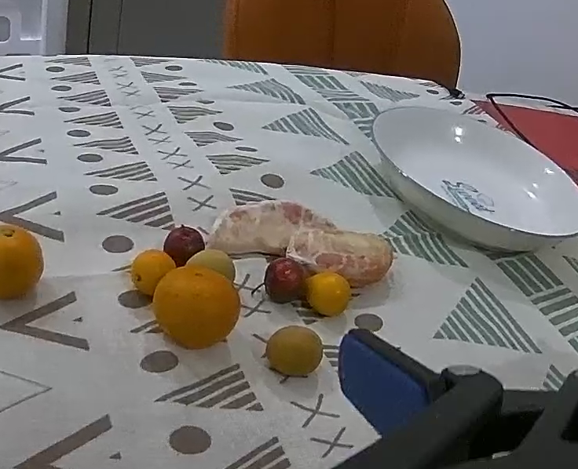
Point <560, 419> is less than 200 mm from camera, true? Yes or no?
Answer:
Yes
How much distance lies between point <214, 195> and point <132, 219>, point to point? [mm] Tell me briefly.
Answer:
Approximately 64 mm.
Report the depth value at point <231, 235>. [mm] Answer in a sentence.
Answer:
The camera is 357 mm from point <231, 235>.
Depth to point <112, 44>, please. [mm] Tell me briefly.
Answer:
About 1718 mm.
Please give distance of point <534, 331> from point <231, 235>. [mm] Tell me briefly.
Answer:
approx 214 mm
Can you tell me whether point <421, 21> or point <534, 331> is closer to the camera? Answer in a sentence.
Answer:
Point <534, 331> sits closer.
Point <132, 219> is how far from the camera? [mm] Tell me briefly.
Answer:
Close to 356 mm.
